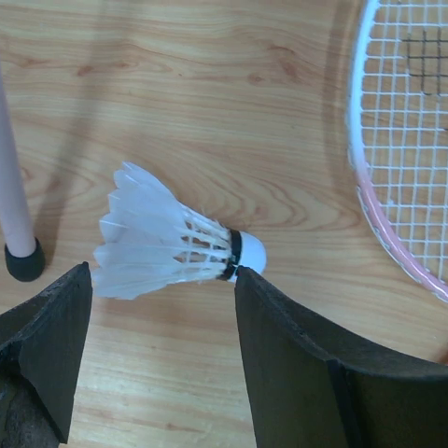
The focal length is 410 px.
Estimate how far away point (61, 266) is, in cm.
22.3
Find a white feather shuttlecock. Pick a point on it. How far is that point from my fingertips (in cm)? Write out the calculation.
Where the fingertips would meet: at (163, 275), depth ≈ 14.9 cm
White feather shuttlecock: at (165, 238), depth ≈ 19.9 cm
Forward = object depth - fingertip depth = 19.9 - 14.9 = 5.0 cm
Right of the fingertips ≈ 0.1 cm
Down from the fingertips ≈ -1.2 cm
Total distance = sqrt(forward^2 + right^2 + down^2) = sqrt(5.0^2 + 0.1^2 + (-1.2)^2) = 5.1 cm
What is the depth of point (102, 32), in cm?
22.7
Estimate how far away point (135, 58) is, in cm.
22.6
